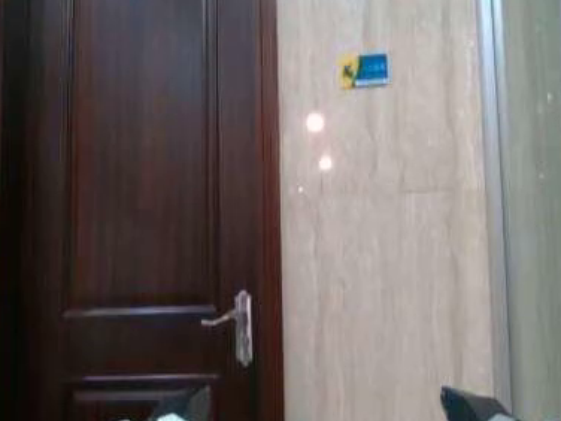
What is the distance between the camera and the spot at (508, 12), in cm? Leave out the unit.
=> 113.2
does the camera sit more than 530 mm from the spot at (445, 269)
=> Yep
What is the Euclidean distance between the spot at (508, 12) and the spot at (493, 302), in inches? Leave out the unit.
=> 20.1
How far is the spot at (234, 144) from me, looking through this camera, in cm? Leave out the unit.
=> 135.0
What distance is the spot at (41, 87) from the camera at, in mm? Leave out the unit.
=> 1440
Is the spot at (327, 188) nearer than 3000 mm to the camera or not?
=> Yep
